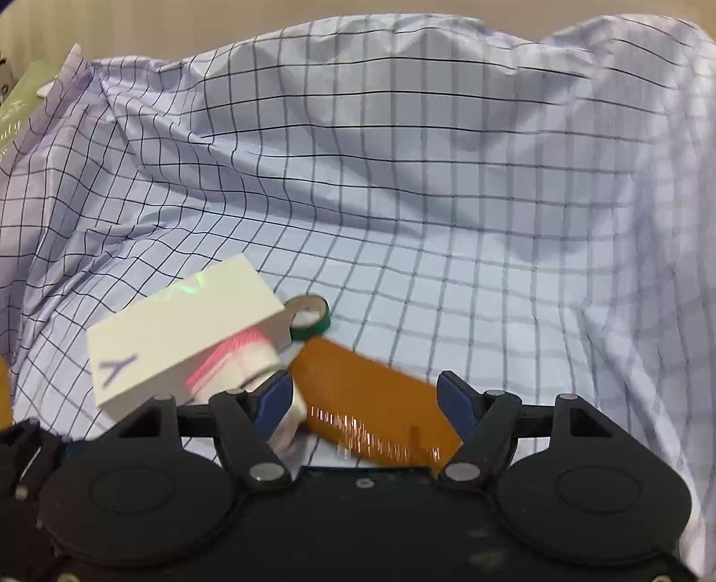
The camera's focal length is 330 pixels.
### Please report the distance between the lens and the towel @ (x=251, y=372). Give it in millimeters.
198

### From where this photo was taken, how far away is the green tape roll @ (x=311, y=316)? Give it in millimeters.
306

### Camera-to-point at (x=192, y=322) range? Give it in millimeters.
244

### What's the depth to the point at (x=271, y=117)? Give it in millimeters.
350

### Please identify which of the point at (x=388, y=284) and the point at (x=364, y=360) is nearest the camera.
point at (x=364, y=360)

